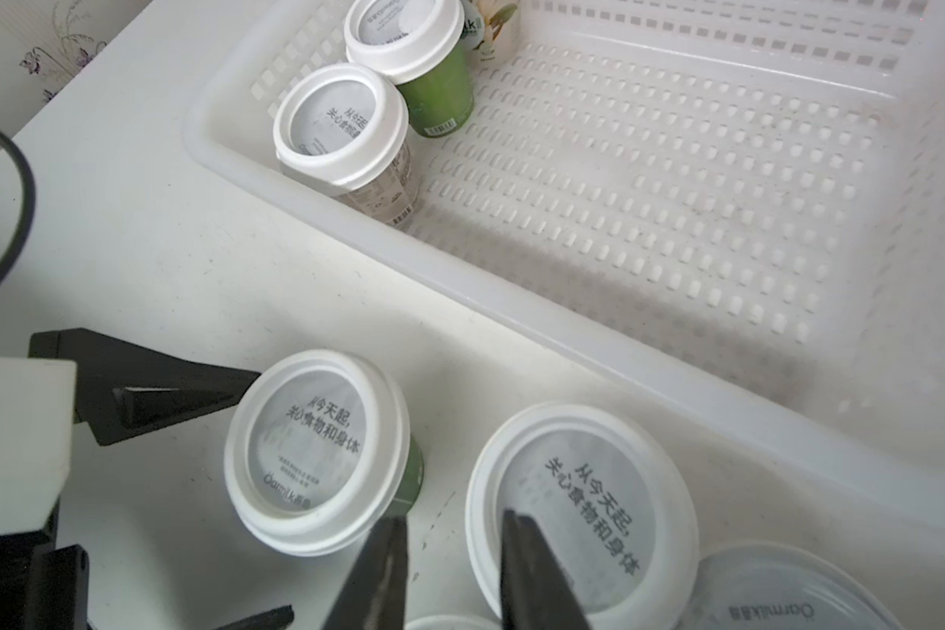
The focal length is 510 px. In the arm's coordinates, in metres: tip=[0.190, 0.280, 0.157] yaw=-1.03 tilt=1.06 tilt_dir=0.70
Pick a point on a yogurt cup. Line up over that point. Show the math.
Yogurt cup: pixel (568, 465)
Spot straight below the gripper: (540, 578)
Error right in the image ≈ 0.021 m
Error up in the image ≈ 0.028 m
Image right, in the arm's axes = (cos(yaw), sin(yaw)) = (cos(-1.03), sin(-1.03)) = (0.515, -0.857)
Image up, in the arm's axes = (-sin(yaw), cos(yaw)) = (0.857, 0.515)
Move = error right · image right + error up · image up = 0.021 · (0.515, -0.857) + 0.028 · (0.857, 0.515) = (0.035, -0.004) m
Target = tip + move = (0.190, 0.280) + (0.035, -0.004) = (0.225, 0.276) m
Distance to move = √(0.035² + (-0.004)²) = 0.035 m
Lined up before moving (within 0.02 m)? 0.035 ≥ 0.02, so no
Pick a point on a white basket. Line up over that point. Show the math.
White basket: pixel (807, 169)
Spot straight below the gripper: (540, 578)
Error right in the image ≈ 0.160 m
Error up in the image ≈ 0.176 m
Image right, in the arm's axes = (cos(yaw), sin(yaw)) = (cos(-1.03), sin(-1.03)) = (0.515, -0.857)
Image up, in the arm's axes = (-sin(yaw), cos(yaw)) = (0.857, 0.515)
Move = error right · image right + error up · image up = 0.160 · (0.515, -0.857) + 0.176 · (0.857, 0.515) = (0.233, -0.046) m
Target = tip + move = (0.190, 0.280) + (0.233, -0.046) = (0.423, 0.234) m
Distance to move = √(0.233² + (-0.046)²) = 0.237 m
Lined up before moving (within 0.02 m)? 0.237 ≥ 0.02, so no
